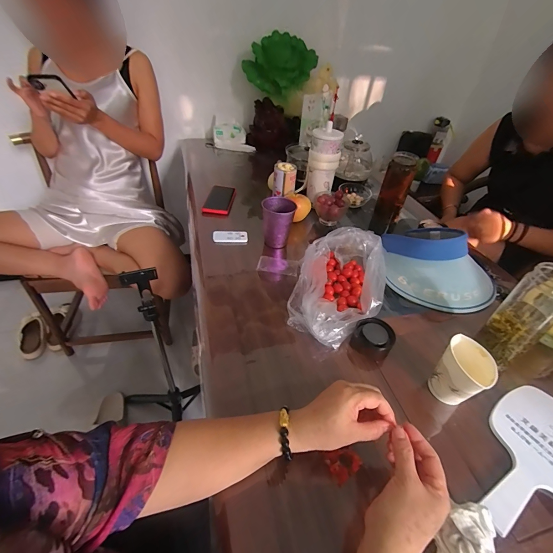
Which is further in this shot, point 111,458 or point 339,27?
point 339,27

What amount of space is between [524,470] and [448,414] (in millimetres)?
106

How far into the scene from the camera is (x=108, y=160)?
1.013 meters

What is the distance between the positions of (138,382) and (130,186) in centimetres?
89.7

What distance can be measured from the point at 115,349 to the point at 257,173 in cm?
104.2

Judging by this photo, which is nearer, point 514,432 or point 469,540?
point 469,540

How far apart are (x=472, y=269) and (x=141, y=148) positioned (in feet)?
3.563

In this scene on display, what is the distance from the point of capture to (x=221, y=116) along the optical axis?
1.373 metres

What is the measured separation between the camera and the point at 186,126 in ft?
4.276

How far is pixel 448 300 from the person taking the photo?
0.620 metres

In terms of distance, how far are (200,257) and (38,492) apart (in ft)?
1.684

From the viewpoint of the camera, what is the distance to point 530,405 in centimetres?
46.0

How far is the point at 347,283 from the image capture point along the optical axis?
64.1cm

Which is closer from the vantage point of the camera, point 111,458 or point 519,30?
point 111,458

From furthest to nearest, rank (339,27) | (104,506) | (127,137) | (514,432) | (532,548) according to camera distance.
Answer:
(339,27) → (127,137) → (514,432) → (532,548) → (104,506)

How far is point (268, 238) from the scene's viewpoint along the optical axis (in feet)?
2.380

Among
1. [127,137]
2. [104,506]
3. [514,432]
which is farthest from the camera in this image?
[127,137]

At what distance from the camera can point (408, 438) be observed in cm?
33.1

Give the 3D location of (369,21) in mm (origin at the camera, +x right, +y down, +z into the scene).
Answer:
(399, -1098, 1269)

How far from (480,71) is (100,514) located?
2.037 metres

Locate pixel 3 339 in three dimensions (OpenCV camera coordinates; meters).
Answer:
(-1.181, 0.271, 1.275)

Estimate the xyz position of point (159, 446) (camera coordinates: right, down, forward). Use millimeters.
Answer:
(-134, 194, 337)

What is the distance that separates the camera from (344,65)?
1.381m
